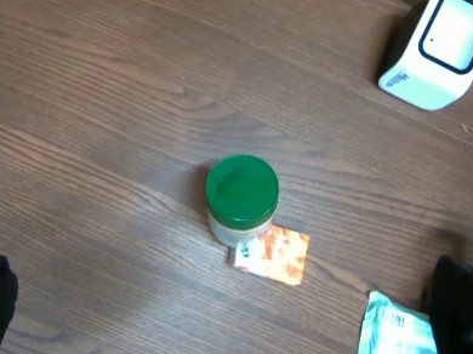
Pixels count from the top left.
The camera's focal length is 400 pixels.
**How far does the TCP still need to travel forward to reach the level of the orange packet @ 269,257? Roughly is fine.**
0.24 m more.

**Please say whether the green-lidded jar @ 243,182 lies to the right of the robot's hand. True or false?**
true

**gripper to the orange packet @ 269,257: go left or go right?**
For the orange packet @ 269,257, it's right.

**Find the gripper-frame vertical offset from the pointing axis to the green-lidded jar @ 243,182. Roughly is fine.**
It's 0.12 m down in the gripper's frame.

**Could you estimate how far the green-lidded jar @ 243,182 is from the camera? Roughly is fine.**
Somewhere near 0.36 m.

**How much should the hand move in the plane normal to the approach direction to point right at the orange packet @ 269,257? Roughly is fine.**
Shift 0.07 m right and 0.22 m down.

